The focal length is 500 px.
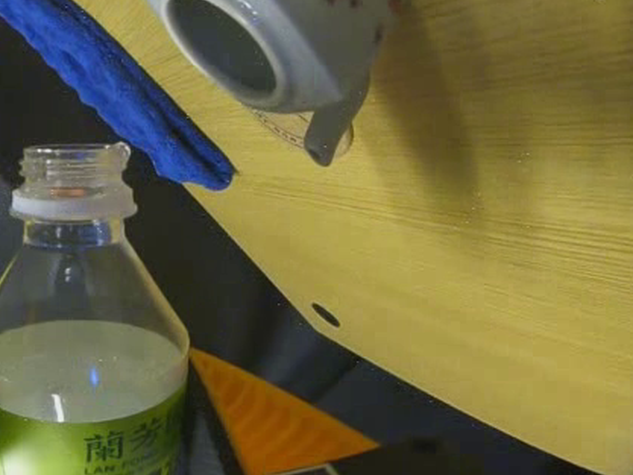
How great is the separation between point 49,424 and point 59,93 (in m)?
0.552

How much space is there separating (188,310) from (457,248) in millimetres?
535

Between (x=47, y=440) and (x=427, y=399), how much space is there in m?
0.884

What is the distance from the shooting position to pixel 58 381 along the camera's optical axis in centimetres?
8.6

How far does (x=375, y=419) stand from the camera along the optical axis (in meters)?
0.871

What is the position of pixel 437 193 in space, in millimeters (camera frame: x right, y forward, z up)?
(61, 233, 21)

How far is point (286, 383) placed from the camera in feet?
3.014

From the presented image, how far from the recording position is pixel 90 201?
0.299 feet

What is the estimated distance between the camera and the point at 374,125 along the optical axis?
0.221 meters

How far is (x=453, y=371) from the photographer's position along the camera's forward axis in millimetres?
464

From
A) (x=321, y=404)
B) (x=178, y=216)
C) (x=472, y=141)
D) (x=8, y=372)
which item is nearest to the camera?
(x=8, y=372)

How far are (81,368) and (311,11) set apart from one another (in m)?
0.097

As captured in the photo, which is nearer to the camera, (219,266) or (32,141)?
(32,141)

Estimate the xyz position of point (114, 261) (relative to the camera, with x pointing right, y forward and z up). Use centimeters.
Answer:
(-4.4, 10.0, -0.7)

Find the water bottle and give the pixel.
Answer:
(78, 378)

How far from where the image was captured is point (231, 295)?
75.8 cm

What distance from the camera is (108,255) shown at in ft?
0.325

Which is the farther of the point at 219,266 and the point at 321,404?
the point at 321,404
